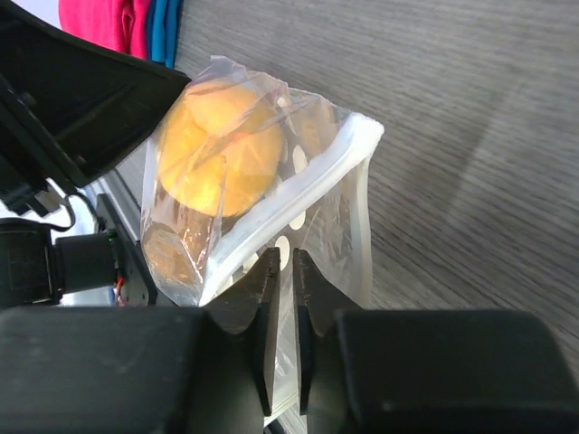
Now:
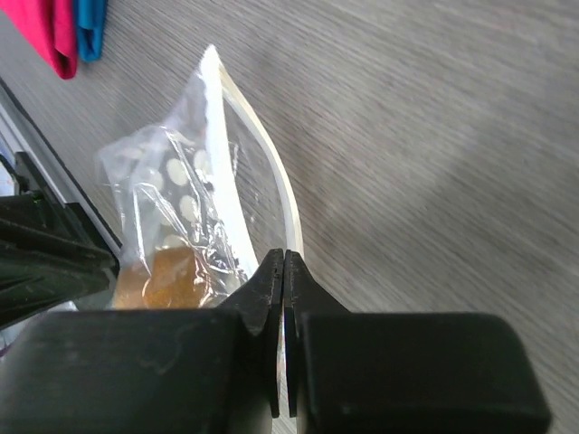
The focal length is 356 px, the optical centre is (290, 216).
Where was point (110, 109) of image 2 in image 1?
hidden
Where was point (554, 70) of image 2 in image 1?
out of view
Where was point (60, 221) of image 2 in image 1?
[130, 257]
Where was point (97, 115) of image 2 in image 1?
hidden
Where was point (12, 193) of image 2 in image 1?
[92, 232]
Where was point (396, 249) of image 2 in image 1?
[554, 270]
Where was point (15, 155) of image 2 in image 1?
[97, 196]
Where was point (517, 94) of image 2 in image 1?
out of view
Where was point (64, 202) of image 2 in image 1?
[136, 239]
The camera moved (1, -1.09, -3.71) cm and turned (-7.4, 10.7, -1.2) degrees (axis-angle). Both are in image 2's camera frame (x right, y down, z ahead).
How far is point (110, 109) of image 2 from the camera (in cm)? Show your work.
Same point in image 1: hidden, so can't triangulate
Estimated depth ≈ 28.9 cm
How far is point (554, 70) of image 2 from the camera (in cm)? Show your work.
Same point in image 1: out of view, so can't triangulate
Estimated depth ≈ 10.8 cm
